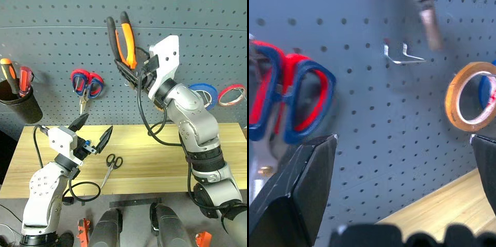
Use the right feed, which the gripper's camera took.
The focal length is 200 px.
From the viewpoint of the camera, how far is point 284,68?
0.591 ft

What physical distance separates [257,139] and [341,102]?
0.092 meters

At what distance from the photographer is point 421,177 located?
13.86 inches

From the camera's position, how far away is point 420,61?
260 millimetres

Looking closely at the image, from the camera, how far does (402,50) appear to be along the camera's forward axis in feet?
0.805

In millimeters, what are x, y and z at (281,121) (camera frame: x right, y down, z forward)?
(-80, -2, 186)

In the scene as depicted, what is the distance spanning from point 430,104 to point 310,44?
0.603 ft

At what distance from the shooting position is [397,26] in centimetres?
23.3

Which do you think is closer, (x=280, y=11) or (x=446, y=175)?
(x=280, y=11)

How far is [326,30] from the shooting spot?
203 millimetres

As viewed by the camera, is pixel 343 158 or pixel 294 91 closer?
pixel 294 91

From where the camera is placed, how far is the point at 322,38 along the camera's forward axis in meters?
0.203

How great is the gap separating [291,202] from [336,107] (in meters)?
0.176

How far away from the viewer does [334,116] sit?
0.236 metres

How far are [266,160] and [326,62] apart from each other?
0.111 m

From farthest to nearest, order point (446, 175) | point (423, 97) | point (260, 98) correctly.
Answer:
1. point (446, 175)
2. point (423, 97)
3. point (260, 98)

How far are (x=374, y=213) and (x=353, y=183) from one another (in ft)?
0.272

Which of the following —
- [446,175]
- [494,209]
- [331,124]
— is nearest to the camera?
[494,209]

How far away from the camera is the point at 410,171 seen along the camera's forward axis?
0.332 meters

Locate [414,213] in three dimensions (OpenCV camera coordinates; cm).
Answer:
(7.3, 15.6, 34.5)

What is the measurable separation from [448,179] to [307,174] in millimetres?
380

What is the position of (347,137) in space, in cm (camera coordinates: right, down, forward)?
(-3.0, 1.8, 25.6)

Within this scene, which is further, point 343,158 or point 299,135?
point 343,158
